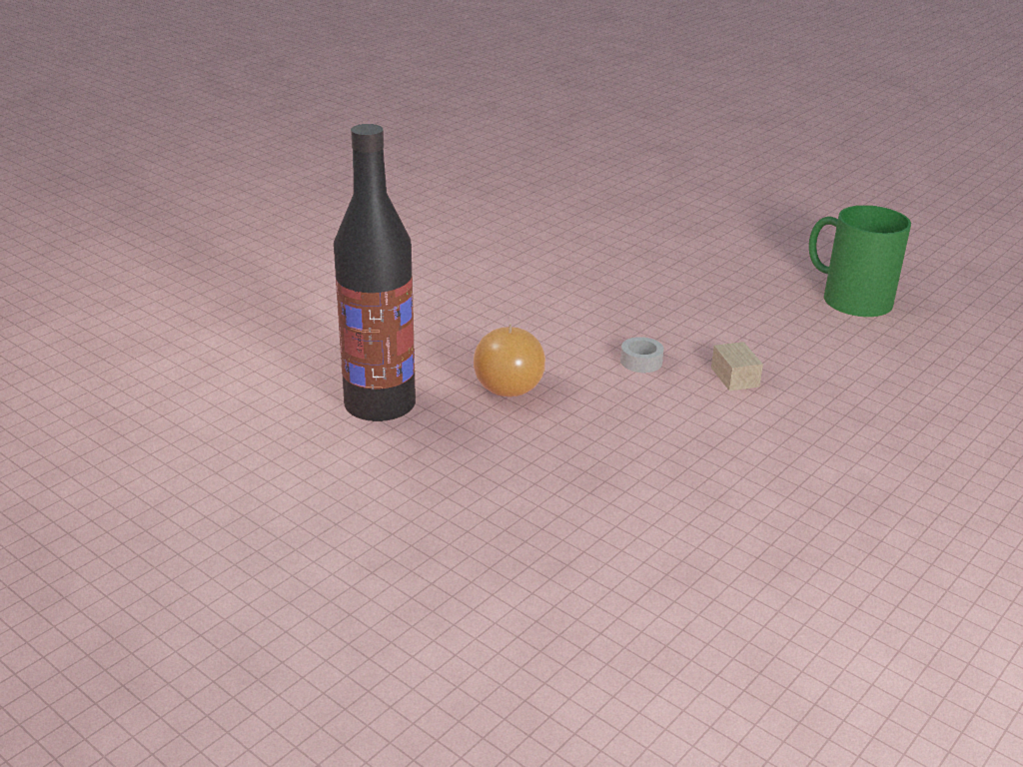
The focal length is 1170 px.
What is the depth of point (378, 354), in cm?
116.5
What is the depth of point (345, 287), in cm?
113.6
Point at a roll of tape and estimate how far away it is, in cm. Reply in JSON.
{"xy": [641, 355], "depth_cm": 129.6}
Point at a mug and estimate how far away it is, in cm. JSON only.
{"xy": [863, 259], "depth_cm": 138.5}
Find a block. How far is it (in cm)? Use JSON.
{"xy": [736, 366], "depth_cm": 126.0}
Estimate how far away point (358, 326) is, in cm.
115.1
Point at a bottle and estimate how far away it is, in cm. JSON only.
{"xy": [374, 291], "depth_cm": 112.7}
